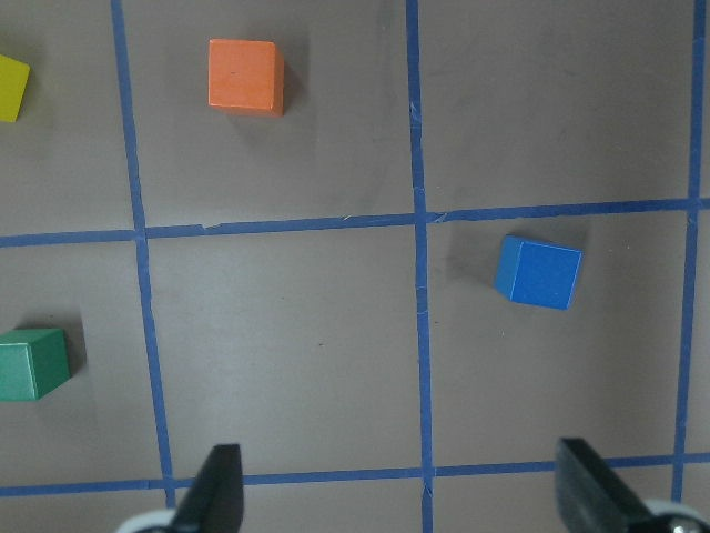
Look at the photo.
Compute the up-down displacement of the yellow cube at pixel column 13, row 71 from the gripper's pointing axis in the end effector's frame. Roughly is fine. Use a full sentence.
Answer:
To line the gripper up with the yellow cube at pixel column 13, row 71 in its own frame, it must move 7 inches up.
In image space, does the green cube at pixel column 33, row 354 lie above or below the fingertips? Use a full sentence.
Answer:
The green cube at pixel column 33, row 354 appears above the fingertips in the photo.
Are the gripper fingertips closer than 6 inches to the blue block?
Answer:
no
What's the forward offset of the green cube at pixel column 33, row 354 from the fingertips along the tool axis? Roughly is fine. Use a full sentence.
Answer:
The approach depth from the fingertips to the green cube at pixel column 33, row 354 is about 10 inches.
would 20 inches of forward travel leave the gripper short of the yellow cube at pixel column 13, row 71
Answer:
no
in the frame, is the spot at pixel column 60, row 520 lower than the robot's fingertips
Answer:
Yes.
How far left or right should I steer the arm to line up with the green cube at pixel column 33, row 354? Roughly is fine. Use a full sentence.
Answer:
The left-right offset of the green cube at pixel column 33, row 354 with respect to the end effector is 11 inches to the left.
